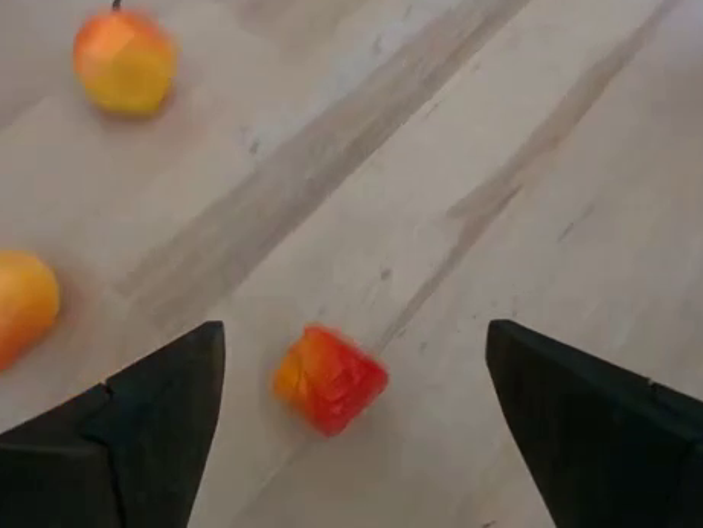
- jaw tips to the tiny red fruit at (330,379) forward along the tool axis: 1.0 centimetres
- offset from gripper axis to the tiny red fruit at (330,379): left by 0.5 centimetres, down by 1.7 centimetres
